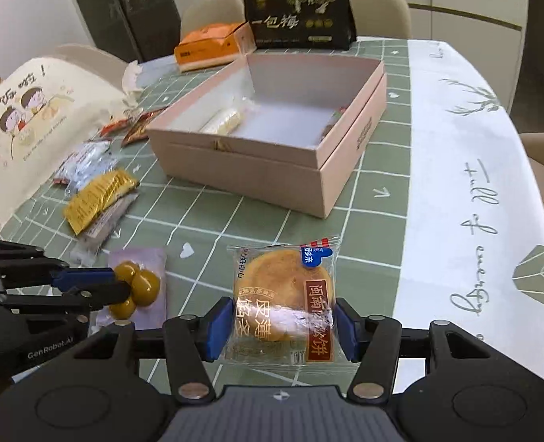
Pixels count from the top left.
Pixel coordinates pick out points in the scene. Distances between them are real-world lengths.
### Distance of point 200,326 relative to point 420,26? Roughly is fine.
Approximately 132 centimetres.

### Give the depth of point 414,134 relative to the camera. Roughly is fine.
Approximately 29 centimetres.

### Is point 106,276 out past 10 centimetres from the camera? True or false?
True.

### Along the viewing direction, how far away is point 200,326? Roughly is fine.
Approximately 9 centimetres.

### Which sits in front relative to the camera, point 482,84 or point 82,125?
Point 482,84.

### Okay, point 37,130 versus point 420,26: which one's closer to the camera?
Point 37,130.

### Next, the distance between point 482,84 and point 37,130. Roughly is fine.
Approximately 77 centimetres.

